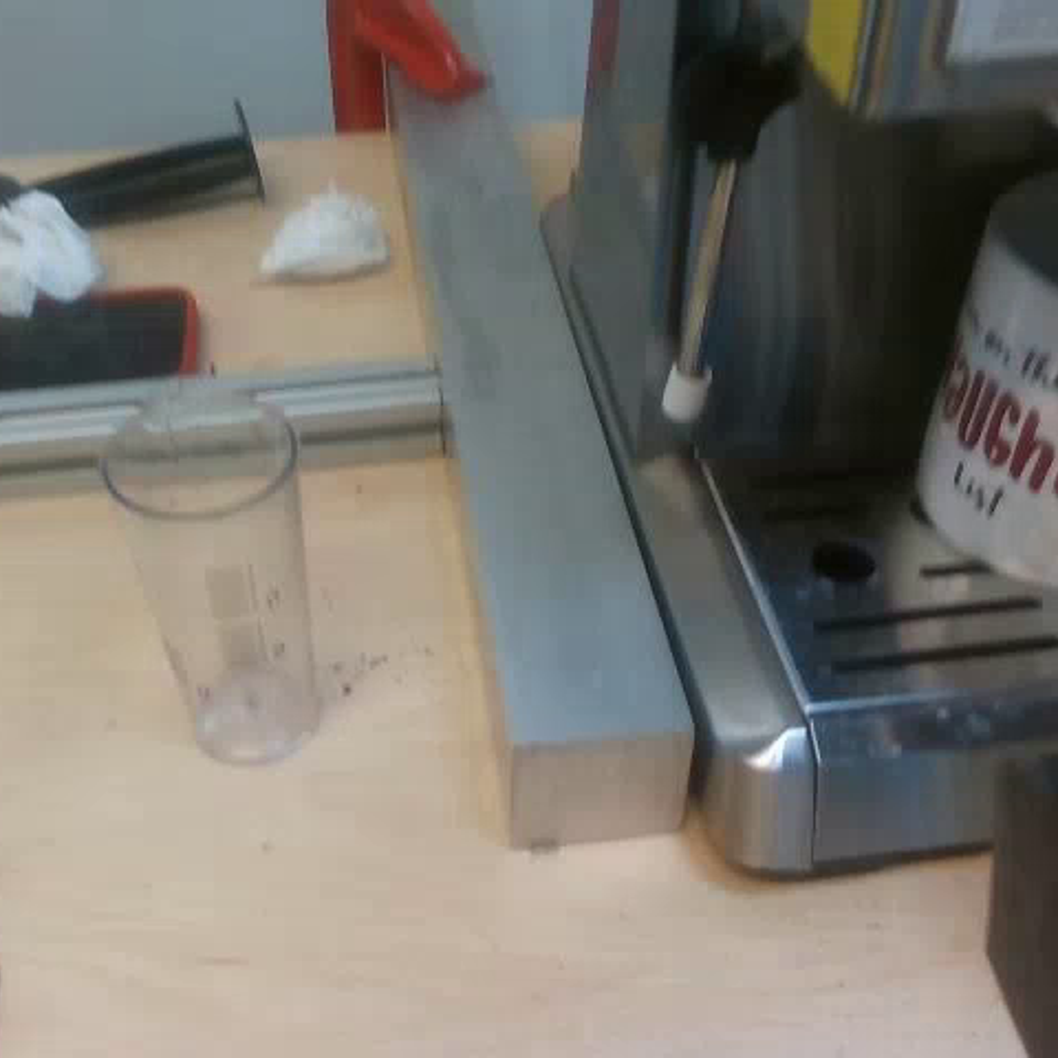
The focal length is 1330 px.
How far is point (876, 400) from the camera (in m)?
0.44
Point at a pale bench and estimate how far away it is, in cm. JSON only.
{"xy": [338, 904], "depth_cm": 38.3}
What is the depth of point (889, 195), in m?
0.39
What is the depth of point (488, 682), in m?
0.41
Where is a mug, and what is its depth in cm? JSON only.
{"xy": [1043, 419], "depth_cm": 35.4}
